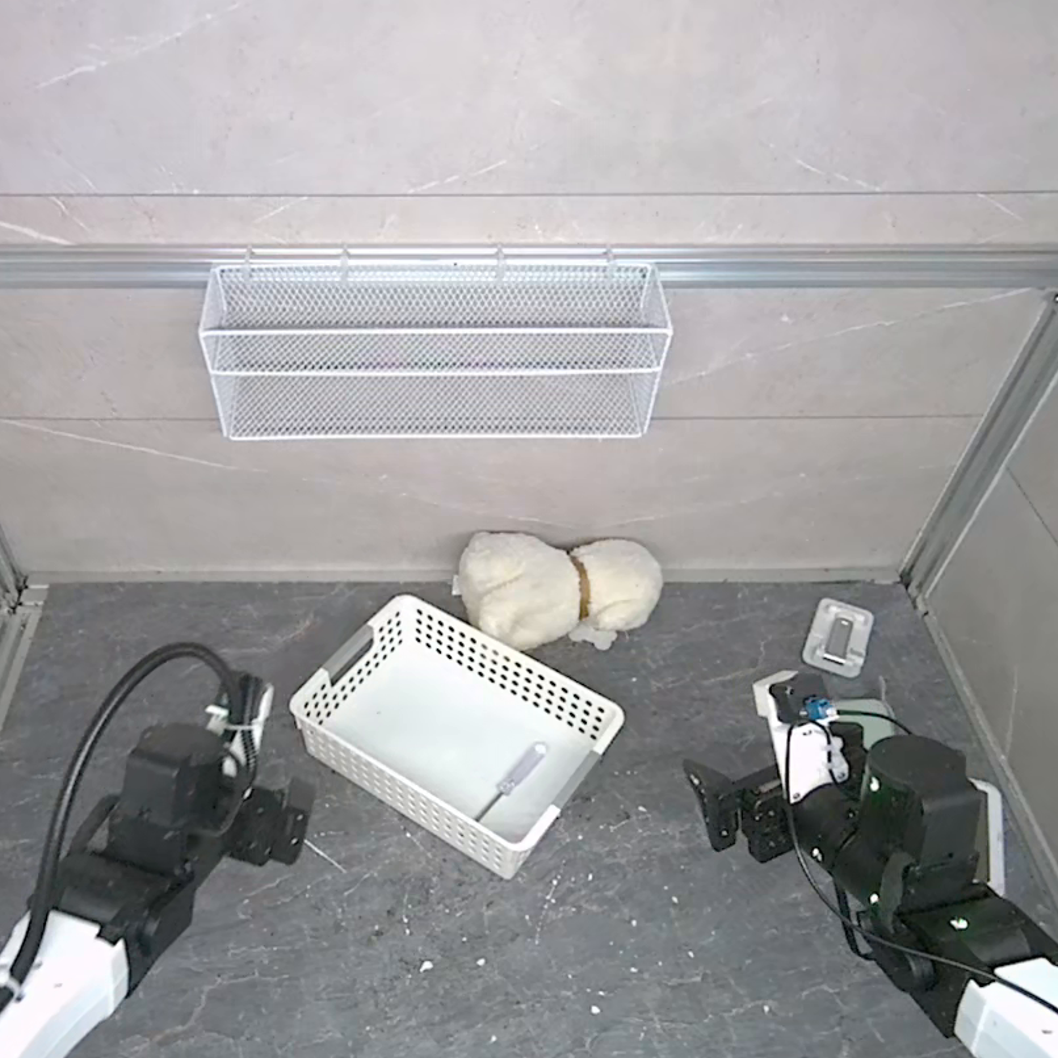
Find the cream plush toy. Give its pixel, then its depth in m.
(527, 591), 1.088 m
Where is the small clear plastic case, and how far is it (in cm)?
(840, 629), 116.2 cm
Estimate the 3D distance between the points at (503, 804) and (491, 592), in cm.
24.3
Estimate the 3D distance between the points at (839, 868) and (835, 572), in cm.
70.5
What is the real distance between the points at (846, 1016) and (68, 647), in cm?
93.7
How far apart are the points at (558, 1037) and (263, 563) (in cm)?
70.3
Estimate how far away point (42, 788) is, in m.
1.039
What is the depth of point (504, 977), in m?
0.902
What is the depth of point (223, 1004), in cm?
89.0
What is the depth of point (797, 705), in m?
0.681
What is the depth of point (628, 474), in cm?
116.4
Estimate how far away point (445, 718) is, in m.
1.089
